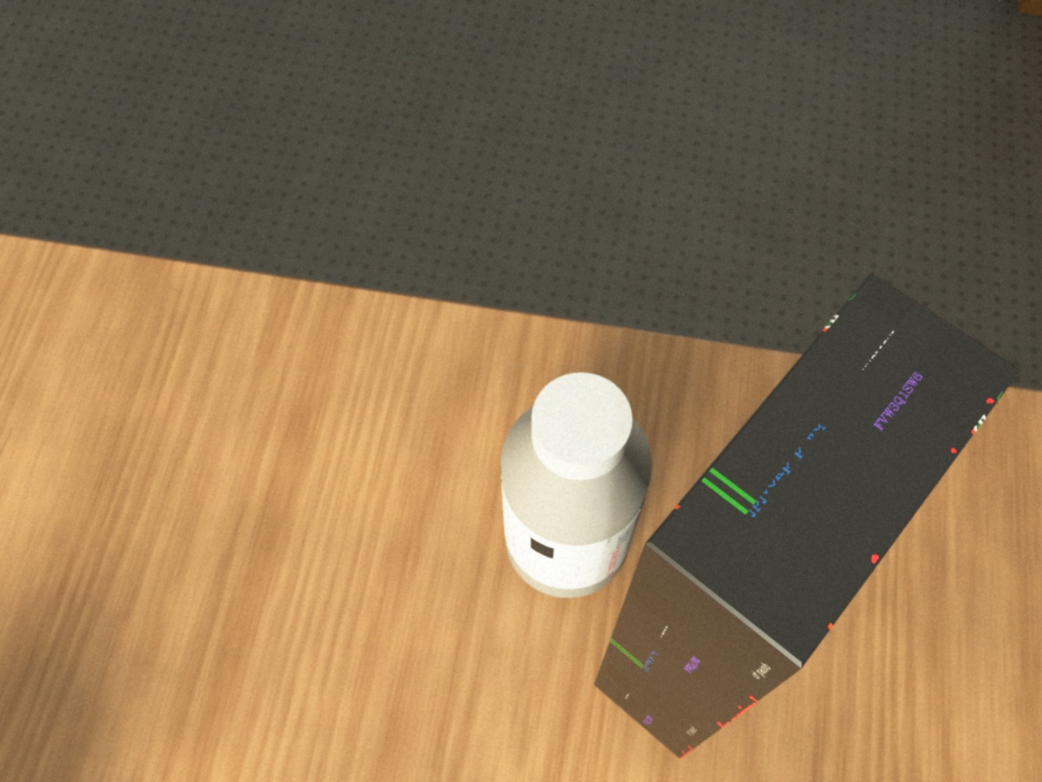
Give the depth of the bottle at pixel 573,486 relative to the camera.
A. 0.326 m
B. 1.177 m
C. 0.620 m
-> A. 0.326 m
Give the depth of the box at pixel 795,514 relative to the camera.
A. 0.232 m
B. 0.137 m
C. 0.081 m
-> A. 0.232 m
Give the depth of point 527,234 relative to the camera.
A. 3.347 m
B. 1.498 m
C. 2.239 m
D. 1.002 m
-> B. 1.498 m
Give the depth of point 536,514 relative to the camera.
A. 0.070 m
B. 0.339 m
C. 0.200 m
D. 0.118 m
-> B. 0.339 m
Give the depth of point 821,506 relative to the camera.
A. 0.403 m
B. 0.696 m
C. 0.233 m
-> C. 0.233 m
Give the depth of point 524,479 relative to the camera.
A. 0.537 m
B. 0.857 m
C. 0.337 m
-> C. 0.337 m
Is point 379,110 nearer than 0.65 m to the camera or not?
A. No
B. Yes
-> A. No
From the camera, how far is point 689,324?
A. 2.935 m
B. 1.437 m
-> B. 1.437 m
